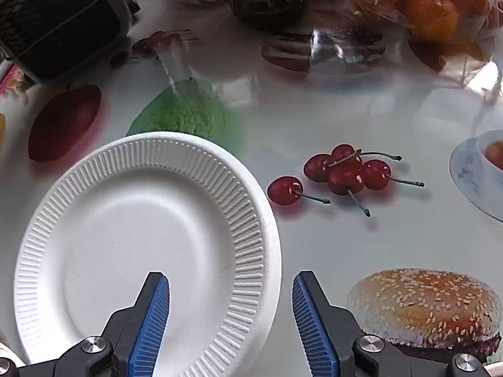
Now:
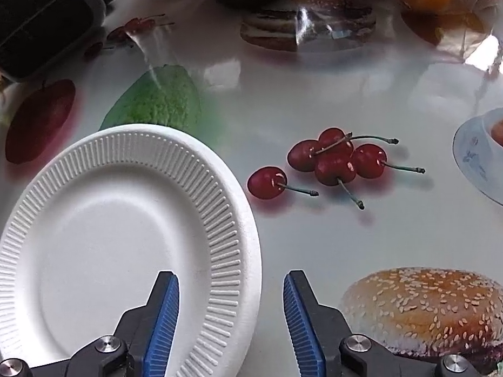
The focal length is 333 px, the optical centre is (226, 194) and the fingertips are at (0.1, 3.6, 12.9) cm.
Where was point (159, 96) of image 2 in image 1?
[186, 107]
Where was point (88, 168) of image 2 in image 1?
[117, 170]
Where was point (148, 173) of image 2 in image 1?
[176, 177]
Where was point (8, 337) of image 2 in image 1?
[29, 326]
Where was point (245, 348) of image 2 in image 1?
[264, 334]
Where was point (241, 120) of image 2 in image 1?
[260, 133]
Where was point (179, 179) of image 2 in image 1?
[206, 183]
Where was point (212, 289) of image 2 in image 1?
[236, 281]
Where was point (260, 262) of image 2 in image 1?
[280, 258]
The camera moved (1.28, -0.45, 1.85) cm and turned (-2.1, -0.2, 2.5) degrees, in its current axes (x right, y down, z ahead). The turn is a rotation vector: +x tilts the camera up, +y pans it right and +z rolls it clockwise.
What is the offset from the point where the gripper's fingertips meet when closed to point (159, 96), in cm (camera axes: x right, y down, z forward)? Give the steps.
In image 1: (186, 107)
Lens distortion: small
Without the rotation = (186, 107) rotated by (2.1, 0.2, -2.5) degrees = (183, 96)
Shift in x = 183 - 159 = 24 px
Pixels from centre = 183 - 226 = -43 px
Depth = (focal length * move right - pixels from centre * move ahead) / shift = (333 * 1.28 - (-43) * 1.85) / 24 = (426.24 - (-79.55)) / 24 = 505.79 / 24 = 21.1 cm
Right of the camera: about -4.5 cm
Down from the camera: about -6.5 cm
Offset = (right, down, depth) - fingertips = (-4.5, -6.5, 21.1) - (0.1, 3.6, 12.9) = (-4.6, -10.1, 8.2) cm
Is that point where the fingertips would close? no
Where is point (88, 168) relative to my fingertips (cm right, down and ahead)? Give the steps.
In image 1: (117, 170)
Lens distortion: too large to triangulate
Depth: about 18.8 cm
Right of the camera: about -8.3 cm
Down from the camera: about -1.6 cm
Offset = (right, down, depth) - fingertips = (-8.3, -1.6, 18.8) - (0.1, 3.6, 12.9) = (-8.4, -5.2, 5.9) cm
Is that point where the fingertips would close? no
